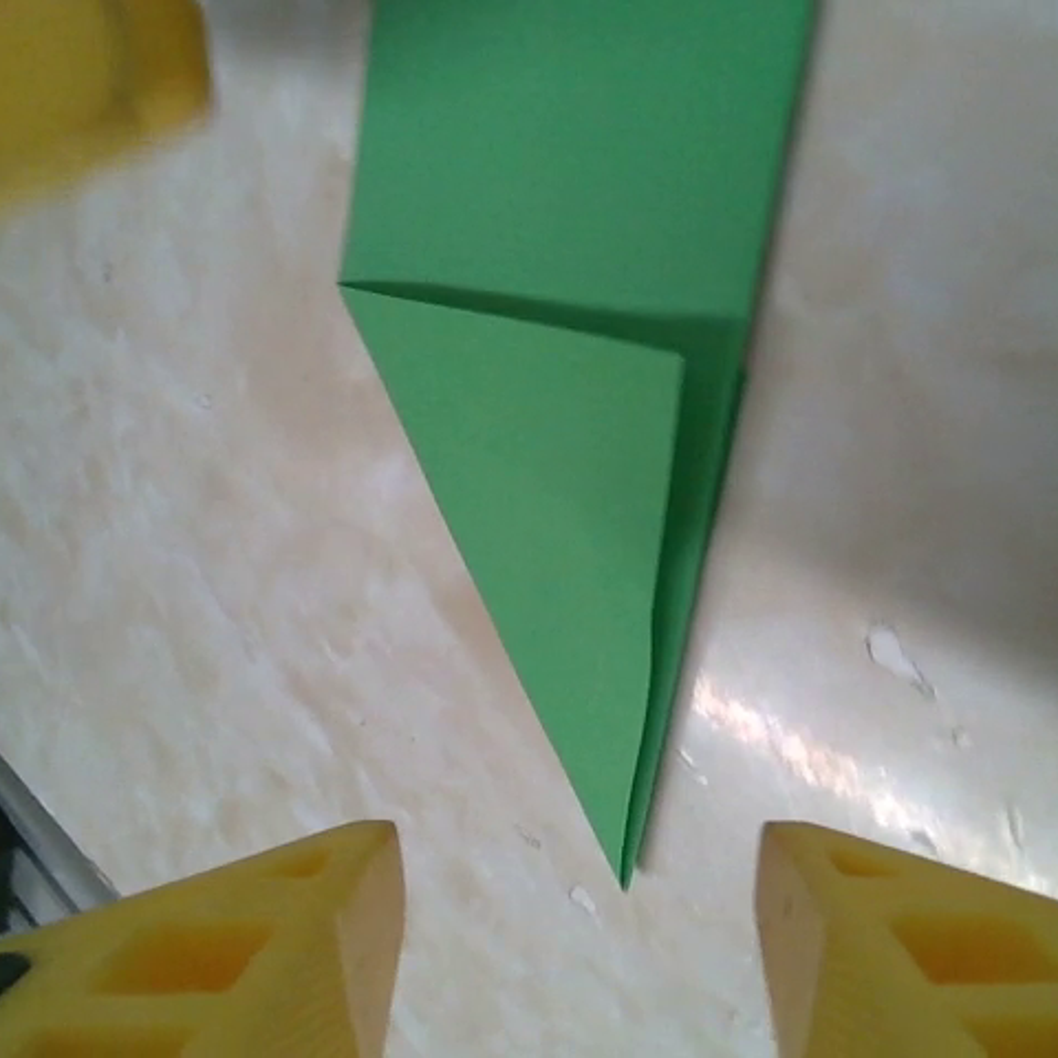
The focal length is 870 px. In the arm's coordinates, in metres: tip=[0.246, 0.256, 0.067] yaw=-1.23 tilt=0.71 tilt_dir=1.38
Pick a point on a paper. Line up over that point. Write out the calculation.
Paper: pixel (567, 181)
Going straight down, the gripper lands at: (792, 725)
Gap right in the picture: about -0.041 m
Gap up in the picture: about 0.090 m
Picture right, in the arm's axes = (cos(yaw), sin(yaw)) = (cos(-1.23), sin(-1.23)) = (0.334, -0.942)
Picture up, in the arm's axes = (-sin(yaw), cos(yaw)) = (0.942, 0.334)
Move = gap right * picture right + gap up * picture up = -0.041 * (0.334, -0.942) + 0.090 * (0.942, 0.334) = (0.071, 0.069) m
New position = tip + move = (0.246, 0.256) + (0.071, 0.069) = (0.317, 0.325) m
Length of the move = sqrt(0.071^2 + 0.069^2) = 0.099 m
Already lined up (within 0.02 m)? 0.099 >= 0.02, so no
